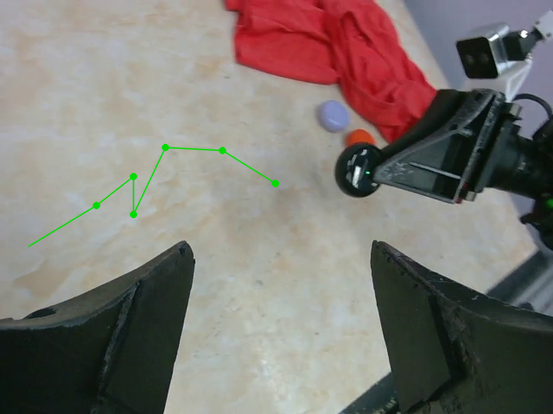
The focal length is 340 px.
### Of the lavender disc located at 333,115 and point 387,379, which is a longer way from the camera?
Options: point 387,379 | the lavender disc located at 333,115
the lavender disc located at 333,115

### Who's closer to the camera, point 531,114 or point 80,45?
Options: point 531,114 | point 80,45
point 80,45

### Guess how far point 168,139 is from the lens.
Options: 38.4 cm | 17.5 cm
38.4 cm

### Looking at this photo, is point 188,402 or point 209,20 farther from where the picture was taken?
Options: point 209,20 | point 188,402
point 209,20

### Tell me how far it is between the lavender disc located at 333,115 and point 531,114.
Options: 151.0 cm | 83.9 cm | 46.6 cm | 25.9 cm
46.6 cm

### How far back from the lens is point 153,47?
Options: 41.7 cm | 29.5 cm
41.7 cm

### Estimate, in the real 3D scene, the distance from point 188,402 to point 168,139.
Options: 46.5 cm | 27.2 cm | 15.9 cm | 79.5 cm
27.2 cm

